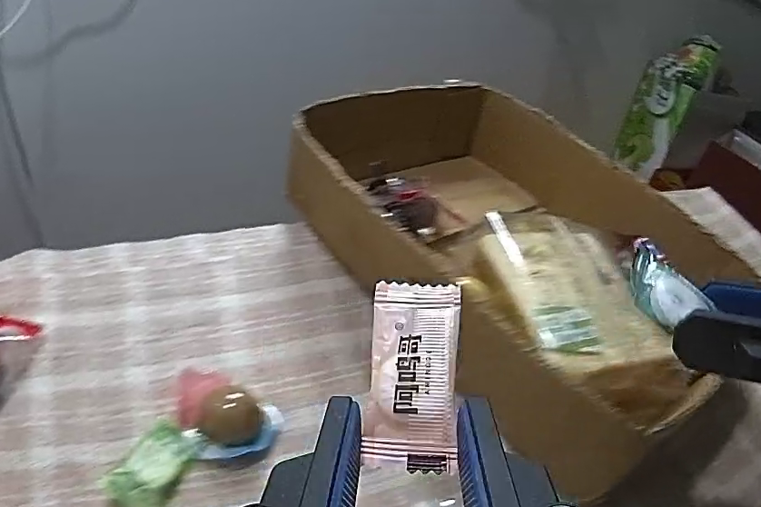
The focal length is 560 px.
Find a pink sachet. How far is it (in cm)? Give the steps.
Pixel: (417, 319)
Opposite edges: (407, 467), (416, 285)
Span in pixels = √((416 - 407)² + (467 - 285)²) = 182 px
True span ≈ 4.4 cm
Depth = focal length · true span / span in pixels = 560 · 4.4 / 182 = 13.5 cm
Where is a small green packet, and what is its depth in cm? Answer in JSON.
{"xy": [139, 488], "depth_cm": 17.6}
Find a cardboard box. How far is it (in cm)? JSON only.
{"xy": [482, 147], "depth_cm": 40.9}
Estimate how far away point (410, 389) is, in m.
0.13
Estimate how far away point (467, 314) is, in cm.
21.8
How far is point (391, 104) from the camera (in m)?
0.35
